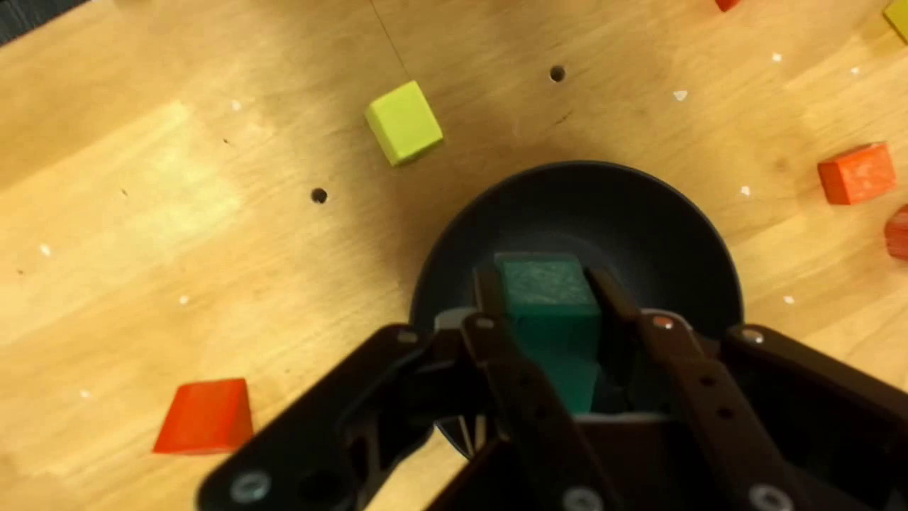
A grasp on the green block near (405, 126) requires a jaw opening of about 33mm.
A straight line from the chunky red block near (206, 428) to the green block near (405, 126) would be 200mm long.
